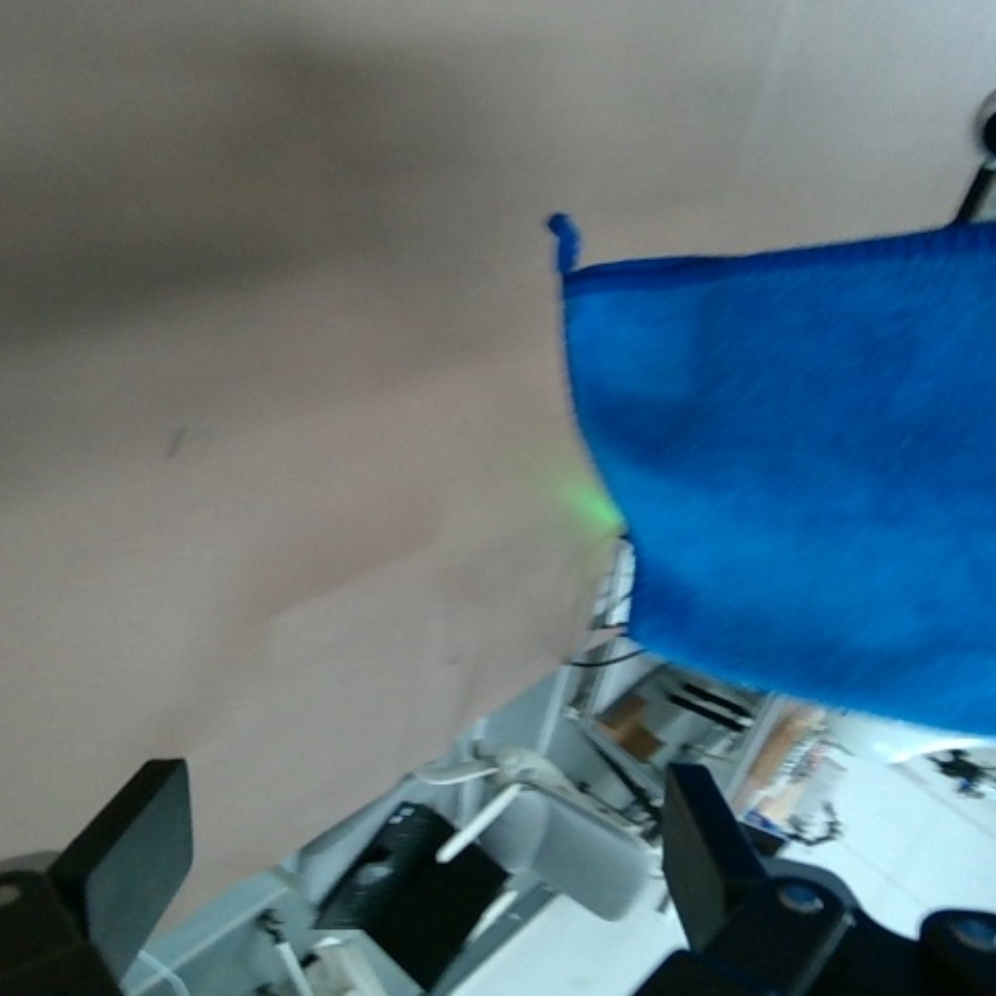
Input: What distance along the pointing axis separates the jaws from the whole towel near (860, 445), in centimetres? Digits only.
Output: 7.1
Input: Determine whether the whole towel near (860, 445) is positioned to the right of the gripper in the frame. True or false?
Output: true
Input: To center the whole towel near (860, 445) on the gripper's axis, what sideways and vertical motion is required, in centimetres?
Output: right by 11.9, up by 7.4
